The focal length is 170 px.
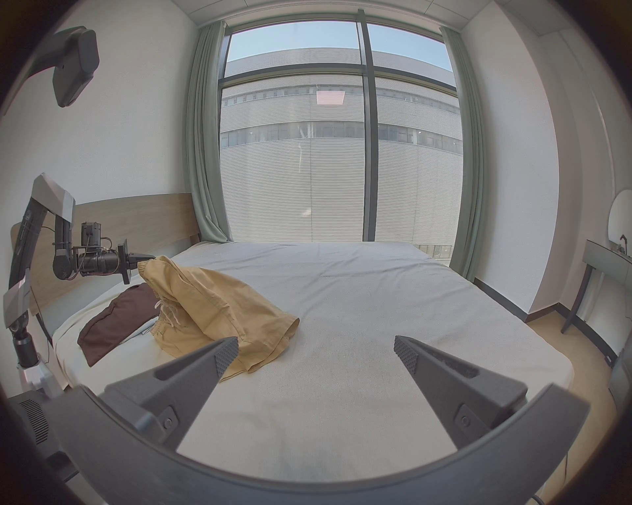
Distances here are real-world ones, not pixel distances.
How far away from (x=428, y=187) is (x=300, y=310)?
156.4cm

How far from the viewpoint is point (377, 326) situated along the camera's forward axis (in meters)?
0.470

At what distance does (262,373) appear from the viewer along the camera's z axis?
32.8 cm

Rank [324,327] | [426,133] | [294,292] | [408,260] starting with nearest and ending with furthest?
[324,327]
[294,292]
[408,260]
[426,133]

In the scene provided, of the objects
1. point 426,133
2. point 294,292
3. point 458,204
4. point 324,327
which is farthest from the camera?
point 458,204

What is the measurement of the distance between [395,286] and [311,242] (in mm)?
848

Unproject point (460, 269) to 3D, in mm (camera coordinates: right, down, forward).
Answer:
(1430, 162, 1368)

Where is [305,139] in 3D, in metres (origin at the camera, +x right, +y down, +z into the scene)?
(-0.089, -1.015, 1.356)

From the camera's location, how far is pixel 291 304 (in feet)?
1.956

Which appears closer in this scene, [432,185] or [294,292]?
[294,292]

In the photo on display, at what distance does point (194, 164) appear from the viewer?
1191 millimetres

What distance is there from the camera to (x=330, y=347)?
0.404m

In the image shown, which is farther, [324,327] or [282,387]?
[324,327]

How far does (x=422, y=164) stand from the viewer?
1287 mm

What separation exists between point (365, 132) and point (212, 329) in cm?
170.2

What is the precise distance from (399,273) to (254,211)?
1320mm

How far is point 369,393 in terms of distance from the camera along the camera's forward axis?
27.6cm

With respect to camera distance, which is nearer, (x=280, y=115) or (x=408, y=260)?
(x=408, y=260)

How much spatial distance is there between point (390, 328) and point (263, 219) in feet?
4.638

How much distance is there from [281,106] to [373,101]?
824 mm

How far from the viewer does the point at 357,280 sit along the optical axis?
76.2 centimetres

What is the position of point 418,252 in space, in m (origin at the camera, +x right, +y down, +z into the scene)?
(0.772, -0.003, 1.163)

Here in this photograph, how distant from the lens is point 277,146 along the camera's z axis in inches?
54.04
